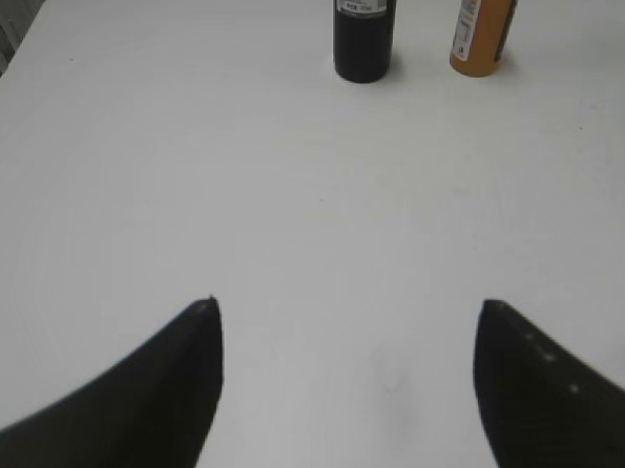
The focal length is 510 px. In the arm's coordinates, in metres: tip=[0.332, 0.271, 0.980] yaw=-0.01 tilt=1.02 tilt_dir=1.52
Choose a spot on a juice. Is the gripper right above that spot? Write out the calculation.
Juice: at (366, 22)
Where the gripper would land: below the image
Offset right in the image ≈ 0.029 m
Offset up in the image ≈ 0.370 m
Image right, in the arm's axes = (cos(yaw), sin(yaw)) = (cos(-0.01), sin(-0.01)) = (1.000, -0.010)
Image up, in the arm's axes = (-sin(yaw), cos(yaw)) = (0.010, 1.000)
Move = offset right · image right + offset up · image up = 0.029 · (1.000, -0.010) + 0.370 · (0.010, 1.000) = (0.033, 0.370) m
Goal = tip + move = (0.332, 0.271) + (0.033, 0.370) = (0.365, 0.641) m
Distance to move = √(0.033² + 0.370²) = 0.371 m
Lined up (within 0.02 m)? 0.371 ≥ 0.02, so no
